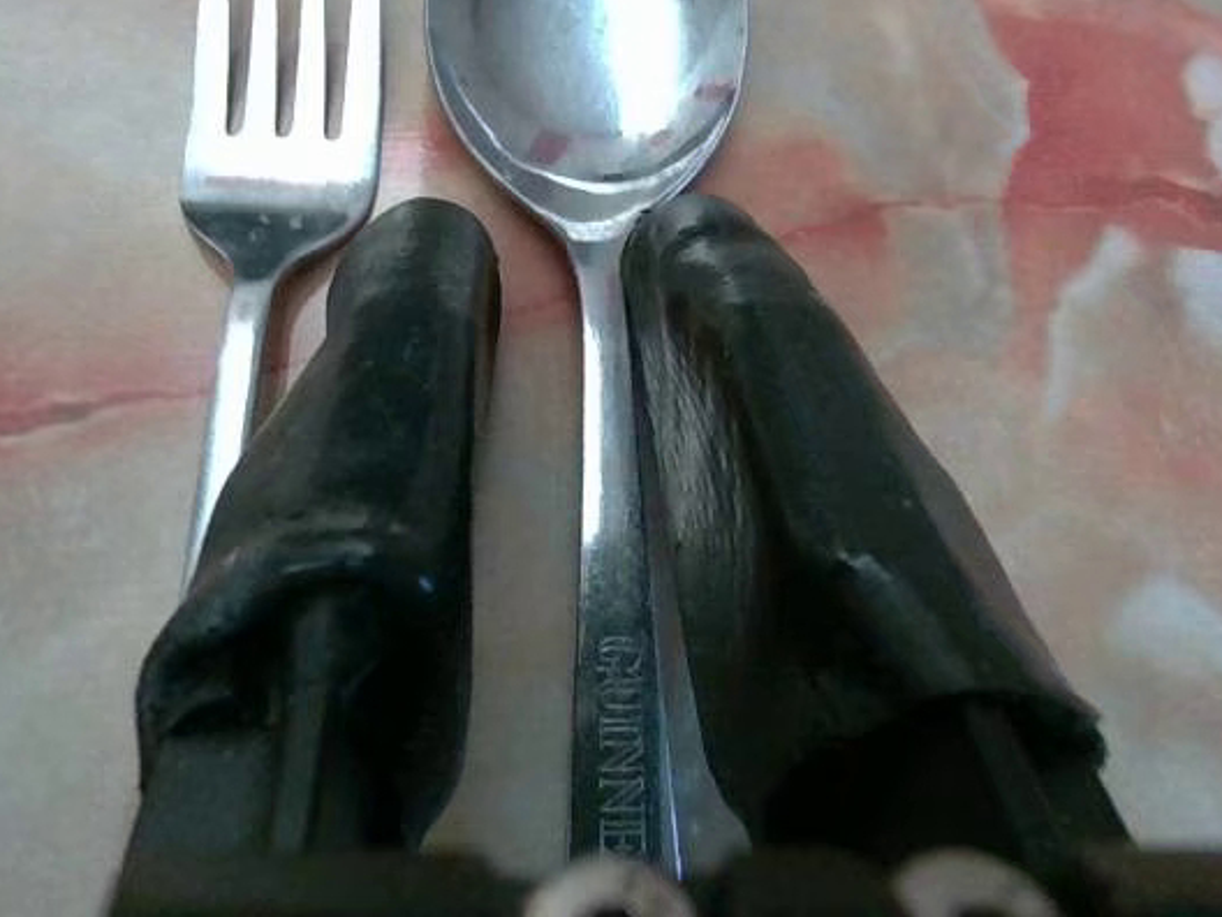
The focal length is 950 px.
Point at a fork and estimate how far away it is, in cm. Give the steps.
Position in the image: (269, 197)
Edges: (184, 212), (356, 227)
Span in pixels = sqrt((356 - 184)**2 + (227 - 212)**2) = 173 px
True span ~ 2.0 cm
Depth = focal length * true span / span in pixels = 950 * 2.0 / 173 = 11.0 cm
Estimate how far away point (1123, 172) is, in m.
0.14
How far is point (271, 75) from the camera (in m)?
0.12
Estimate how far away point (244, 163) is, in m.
0.11
